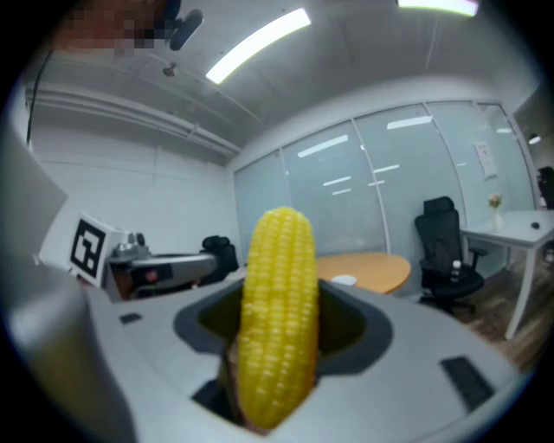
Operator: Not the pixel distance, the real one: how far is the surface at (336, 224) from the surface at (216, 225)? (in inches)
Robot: 73.8 inches.
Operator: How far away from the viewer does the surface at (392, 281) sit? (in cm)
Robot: 52.7 centimetres.
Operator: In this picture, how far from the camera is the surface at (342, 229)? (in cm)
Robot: 144.9 centimetres.
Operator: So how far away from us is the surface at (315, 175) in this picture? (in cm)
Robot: 162.3 centimetres.
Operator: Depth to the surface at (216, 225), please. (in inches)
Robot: 83.7 inches.
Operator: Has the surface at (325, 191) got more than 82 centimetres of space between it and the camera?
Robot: Yes.
